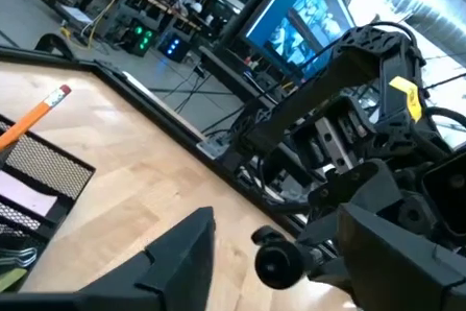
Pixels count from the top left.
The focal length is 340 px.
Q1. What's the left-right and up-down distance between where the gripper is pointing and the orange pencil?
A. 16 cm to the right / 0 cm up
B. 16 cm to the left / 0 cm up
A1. B

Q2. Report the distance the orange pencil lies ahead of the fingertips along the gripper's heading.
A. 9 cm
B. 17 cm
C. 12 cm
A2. C

